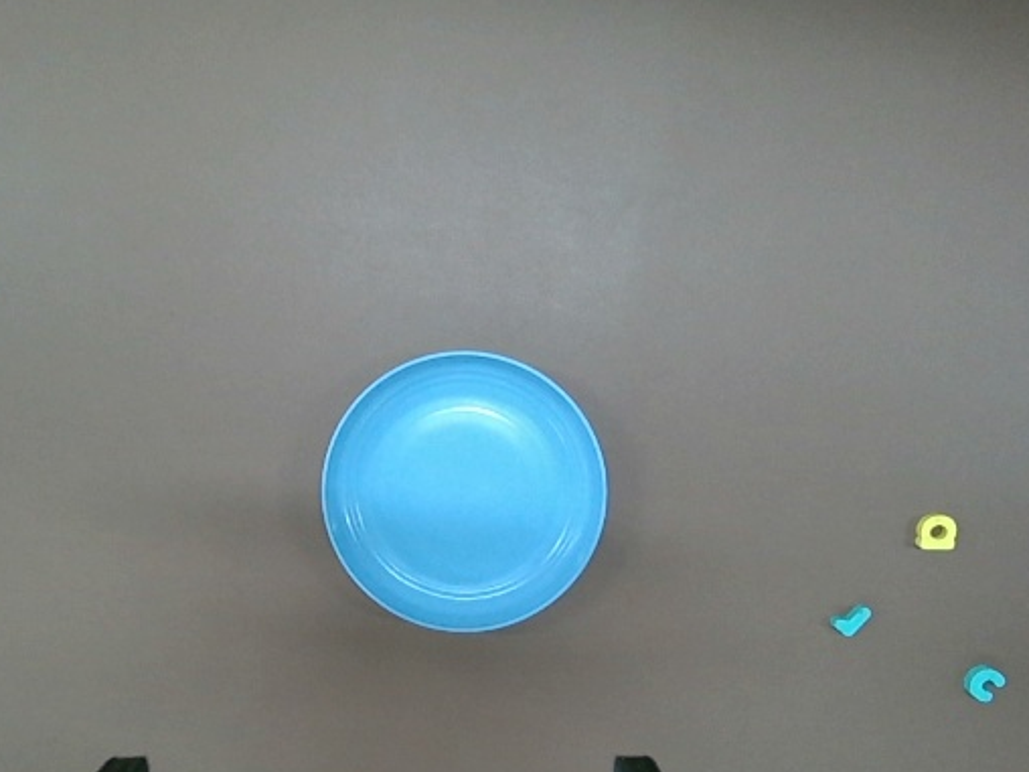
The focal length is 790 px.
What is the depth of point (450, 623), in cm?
56.3
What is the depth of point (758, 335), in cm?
54.0
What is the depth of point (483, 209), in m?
0.536
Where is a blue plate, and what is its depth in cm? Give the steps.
Location: (466, 493)
Edges: (364, 391), (564, 592)
Apparent span = √((564 - 364)² + (592 - 391)²) = 284 px
Real span ≈ 19.8 cm
Depth = focal length × real span / apparent span = 790 × 19.8 / 284 = 55.1 cm
